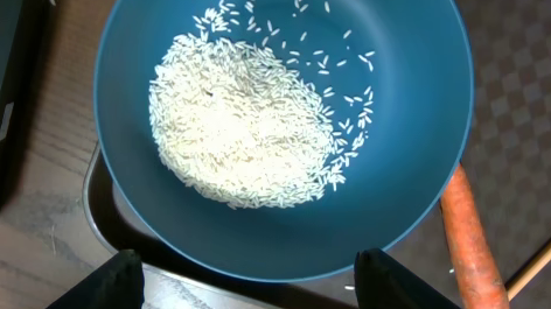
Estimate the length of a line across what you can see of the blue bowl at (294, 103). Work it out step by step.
Physical span ≈ 20.0 cm
Edges: (95, 103), (471, 103)
Span in the image = 471 - 95 = 376 px
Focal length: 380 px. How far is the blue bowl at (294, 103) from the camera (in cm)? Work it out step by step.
Distance from the camera = focal length · physical span / span in the image = 380 · 20.0 / 376 = 20.2 cm
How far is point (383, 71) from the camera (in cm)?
24.1
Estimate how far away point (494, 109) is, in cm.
25.9
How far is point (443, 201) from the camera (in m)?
0.256
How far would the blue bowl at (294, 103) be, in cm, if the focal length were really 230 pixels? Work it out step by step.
Distance from the camera = focal length · physical span / span in the image = 230 · 20.0 / 376 = 12.2 cm
